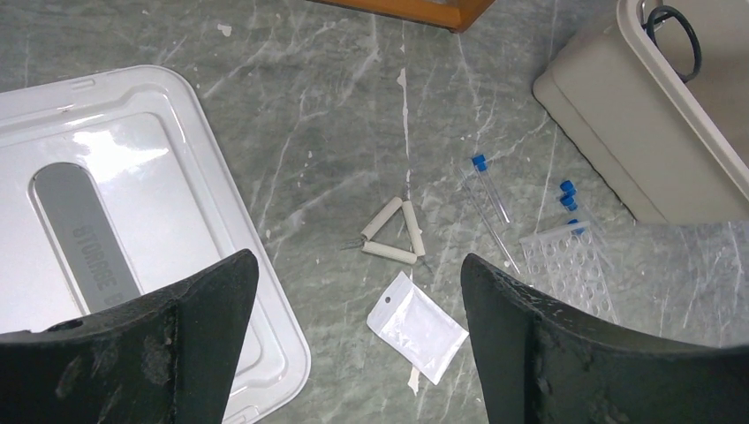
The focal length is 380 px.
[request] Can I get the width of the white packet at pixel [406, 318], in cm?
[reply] ~5.6 centimeters
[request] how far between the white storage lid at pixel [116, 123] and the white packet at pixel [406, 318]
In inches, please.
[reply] ~11.4 inches
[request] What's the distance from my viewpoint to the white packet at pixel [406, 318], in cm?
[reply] ~35.5 centimeters
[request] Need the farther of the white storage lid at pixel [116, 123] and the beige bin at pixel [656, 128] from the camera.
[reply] the beige bin
